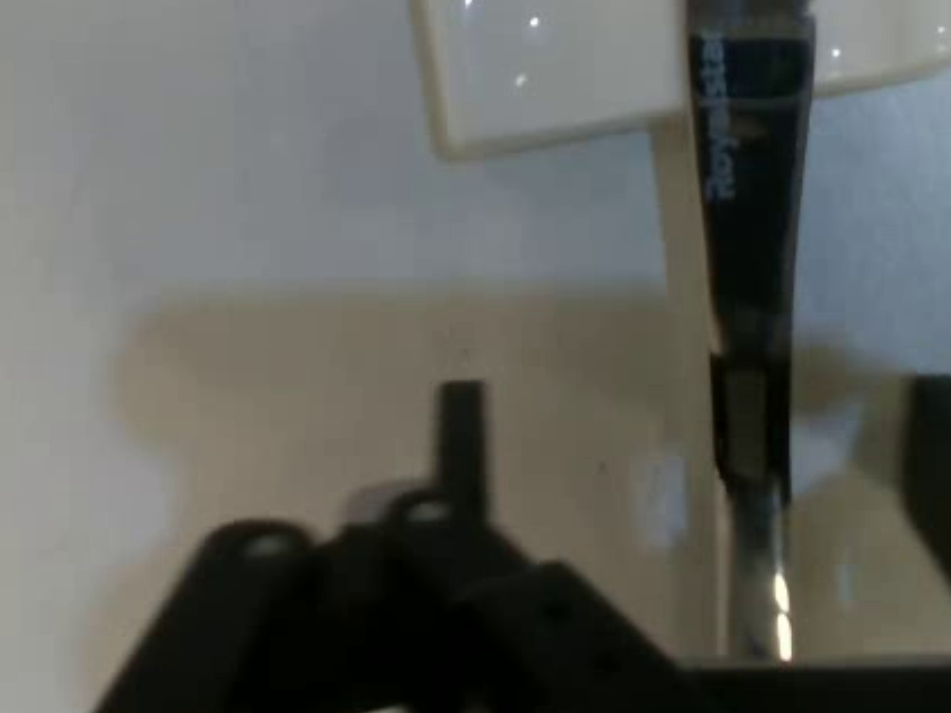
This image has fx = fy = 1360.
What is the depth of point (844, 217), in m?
0.207
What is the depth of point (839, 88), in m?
0.196
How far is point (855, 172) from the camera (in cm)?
20.7
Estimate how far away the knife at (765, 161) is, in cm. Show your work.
Real size ≈ 1.5 cm
Edge pixels: (699, 163), (804, 161)
Size in the image = sqrt((804 - 699)^2 + (163 - 161)^2) = 105 px
Depth = focal length * real size / size in the image = 1360 * 1.5 / 105 = 19.4 cm
